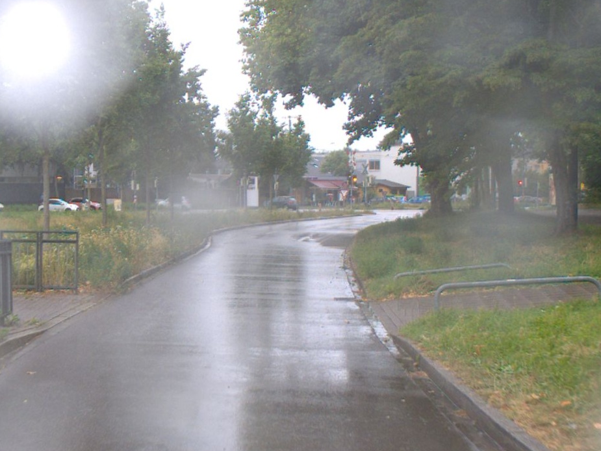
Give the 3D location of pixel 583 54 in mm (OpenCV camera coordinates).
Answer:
(5966, -3474, 22943)

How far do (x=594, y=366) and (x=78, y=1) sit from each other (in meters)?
14.0

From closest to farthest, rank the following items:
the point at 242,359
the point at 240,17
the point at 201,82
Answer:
the point at 242,359 < the point at 201,82 < the point at 240,17

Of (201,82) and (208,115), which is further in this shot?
(208,115)

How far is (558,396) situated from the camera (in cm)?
791

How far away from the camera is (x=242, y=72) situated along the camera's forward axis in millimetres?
45540

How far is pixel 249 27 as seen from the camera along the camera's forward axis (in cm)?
4604

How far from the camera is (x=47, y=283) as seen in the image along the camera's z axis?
641 inches

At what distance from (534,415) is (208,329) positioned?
579cm

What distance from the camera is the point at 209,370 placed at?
31.2 feet

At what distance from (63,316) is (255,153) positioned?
4670 cm

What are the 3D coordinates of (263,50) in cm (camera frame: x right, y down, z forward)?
(-149, -667, 4195)

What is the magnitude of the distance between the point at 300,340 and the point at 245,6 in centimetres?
3598

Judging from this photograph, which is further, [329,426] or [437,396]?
[437,396]

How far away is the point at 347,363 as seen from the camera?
1007 centimetres

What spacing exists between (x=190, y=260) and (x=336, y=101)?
15627 millimetres

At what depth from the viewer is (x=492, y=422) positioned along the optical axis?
754 cm

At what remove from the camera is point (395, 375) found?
972cm

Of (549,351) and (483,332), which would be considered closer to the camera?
(549,351)

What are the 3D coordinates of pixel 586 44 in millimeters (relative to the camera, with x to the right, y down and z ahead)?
(6659, -4048, 25332)

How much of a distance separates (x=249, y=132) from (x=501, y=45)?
37.2m

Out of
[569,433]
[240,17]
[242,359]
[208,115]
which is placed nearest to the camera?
[569,433]

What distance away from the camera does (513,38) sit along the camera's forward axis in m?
23.8
